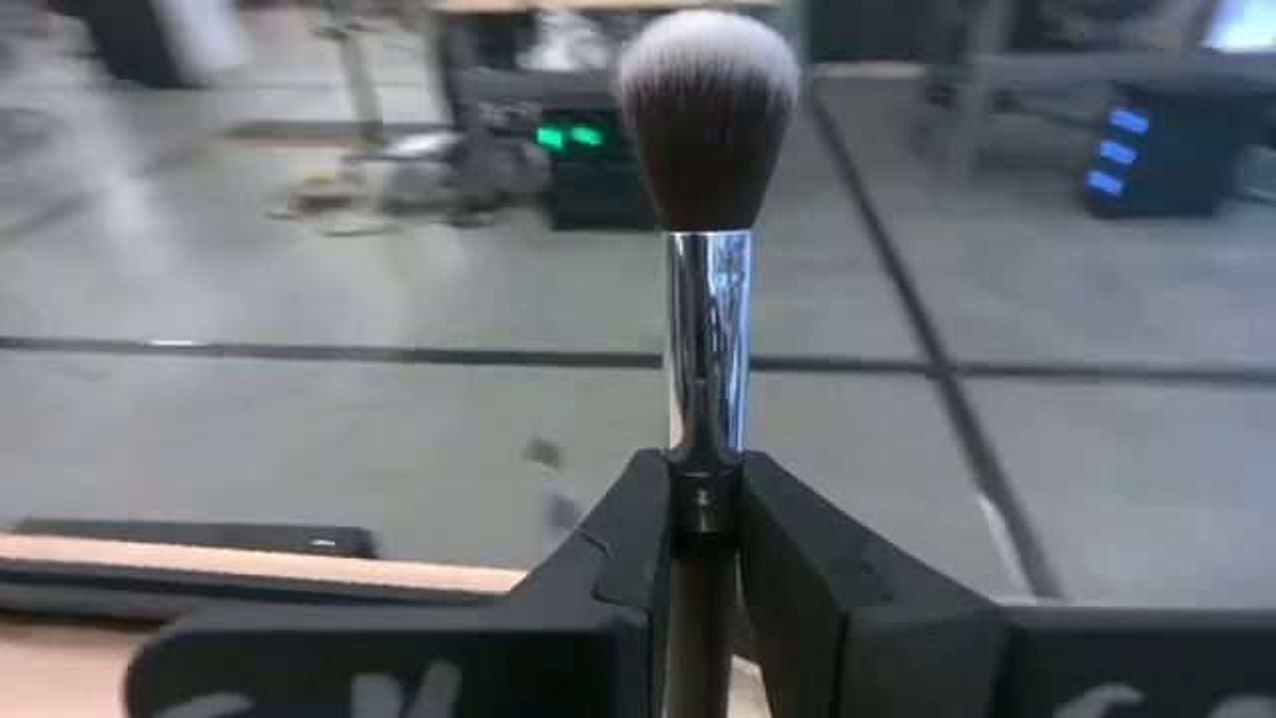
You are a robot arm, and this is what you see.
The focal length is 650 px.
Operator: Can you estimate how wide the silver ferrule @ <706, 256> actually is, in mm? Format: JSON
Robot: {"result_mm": 12}
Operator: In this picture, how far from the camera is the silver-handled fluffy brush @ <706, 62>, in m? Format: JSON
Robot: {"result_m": 0.084}
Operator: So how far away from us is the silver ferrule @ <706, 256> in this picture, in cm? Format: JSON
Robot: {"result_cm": 8.9}
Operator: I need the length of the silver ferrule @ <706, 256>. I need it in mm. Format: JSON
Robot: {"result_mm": 35}
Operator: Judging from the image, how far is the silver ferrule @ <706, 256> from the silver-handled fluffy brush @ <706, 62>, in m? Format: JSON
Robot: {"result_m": 0.025}
